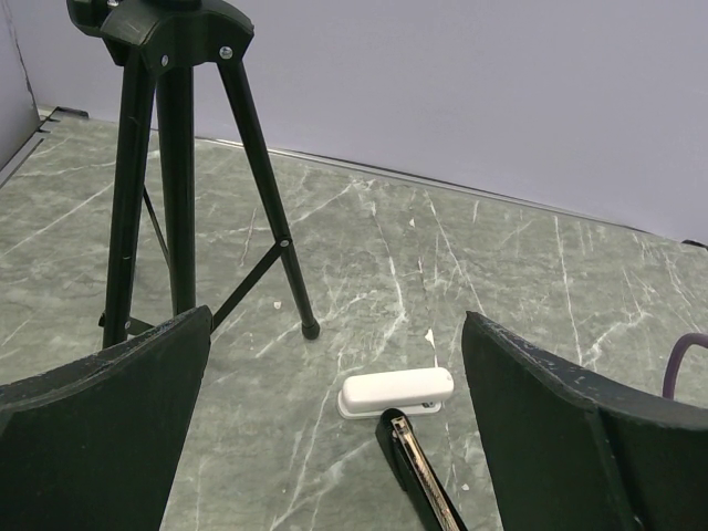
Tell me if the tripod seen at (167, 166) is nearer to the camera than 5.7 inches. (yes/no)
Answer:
No.
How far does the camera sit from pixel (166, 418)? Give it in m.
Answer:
0.115 metres.
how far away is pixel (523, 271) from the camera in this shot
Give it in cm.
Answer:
62.2 centimetres.
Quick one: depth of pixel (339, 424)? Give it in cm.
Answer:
40.3 centimetres.
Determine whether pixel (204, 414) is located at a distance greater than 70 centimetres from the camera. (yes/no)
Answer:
No.
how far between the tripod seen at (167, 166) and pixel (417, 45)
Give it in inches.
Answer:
17.9 inches.
